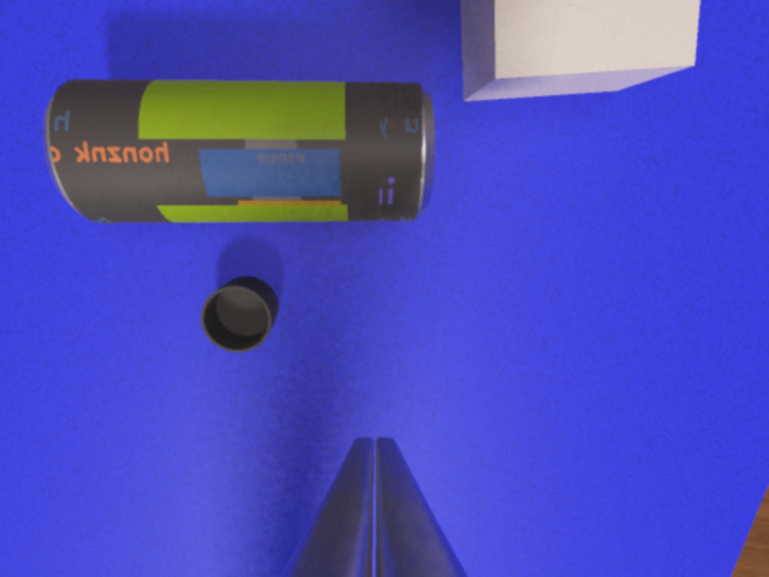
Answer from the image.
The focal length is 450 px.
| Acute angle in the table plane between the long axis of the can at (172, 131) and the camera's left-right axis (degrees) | 0 |
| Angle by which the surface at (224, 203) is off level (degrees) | 44 |
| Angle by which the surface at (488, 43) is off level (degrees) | 90 |
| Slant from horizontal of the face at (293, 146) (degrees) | 3 |
